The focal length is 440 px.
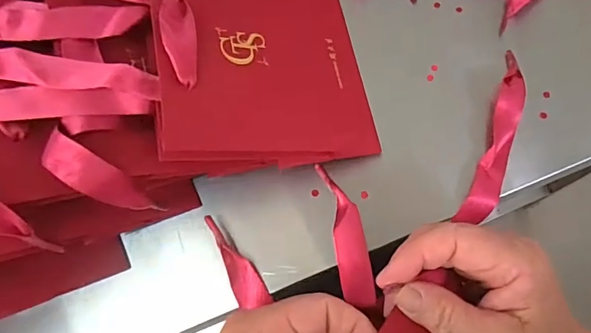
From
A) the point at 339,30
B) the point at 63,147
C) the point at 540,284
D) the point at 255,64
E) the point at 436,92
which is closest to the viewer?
the point at 540,284

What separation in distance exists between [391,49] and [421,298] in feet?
0.815

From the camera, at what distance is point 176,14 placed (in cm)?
26.3

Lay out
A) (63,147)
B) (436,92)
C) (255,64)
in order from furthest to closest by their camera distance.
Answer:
(436,92) → (255,64) → (63,147)

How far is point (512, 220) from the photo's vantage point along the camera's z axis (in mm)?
1028

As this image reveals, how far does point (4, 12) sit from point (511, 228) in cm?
108.5

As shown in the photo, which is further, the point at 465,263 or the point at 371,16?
the point at 371,16

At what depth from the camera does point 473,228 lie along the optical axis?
205mm

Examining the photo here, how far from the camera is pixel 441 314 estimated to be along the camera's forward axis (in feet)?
0.669

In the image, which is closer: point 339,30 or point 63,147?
point 63,147

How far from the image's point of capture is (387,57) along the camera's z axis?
15.47 inches

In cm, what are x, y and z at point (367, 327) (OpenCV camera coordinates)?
(3.4, 7.6, 20.4)

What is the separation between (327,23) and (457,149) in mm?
161

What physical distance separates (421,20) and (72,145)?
279mm

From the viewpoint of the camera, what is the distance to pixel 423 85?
0.385m

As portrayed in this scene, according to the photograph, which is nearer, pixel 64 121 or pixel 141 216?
pixel 64 121

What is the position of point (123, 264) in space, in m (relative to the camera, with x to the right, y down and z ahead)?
(-0.109, 0.063, 0.301)

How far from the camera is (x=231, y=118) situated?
263 mm

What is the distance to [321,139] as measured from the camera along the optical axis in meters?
0.290

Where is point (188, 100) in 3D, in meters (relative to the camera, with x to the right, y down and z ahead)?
(-0.057, -0.036, 0.248)

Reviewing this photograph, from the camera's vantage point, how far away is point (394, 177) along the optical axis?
0.411 m

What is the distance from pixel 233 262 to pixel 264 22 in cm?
16.0

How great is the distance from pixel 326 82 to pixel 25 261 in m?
0.206
